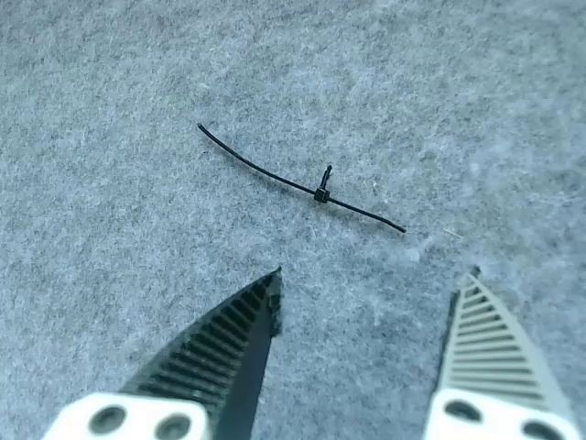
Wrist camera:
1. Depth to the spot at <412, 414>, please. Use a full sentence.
Seen from the camera, the spot at <412, 414> lies at a depth of 0.131 metres.
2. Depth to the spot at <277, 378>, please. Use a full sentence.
Seen from the camera, the spot at <277, 378> lies at a depth of 0.154 metres.
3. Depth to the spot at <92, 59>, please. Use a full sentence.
Seen from the camera, the spot at <92, 59> lies at a depth of 0.249 metres.
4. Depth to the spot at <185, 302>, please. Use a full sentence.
Seen from the camera, the spot at <185, 302> lies at a depth of 0.181 metres.
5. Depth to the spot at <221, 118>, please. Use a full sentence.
Seen from the camera, the spot at <221, 118> lies at a depth of 0.193 metres.
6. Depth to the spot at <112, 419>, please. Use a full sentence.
Seen from the camera, the spot at <112, 419> lies at a depth of 0.076 metres.
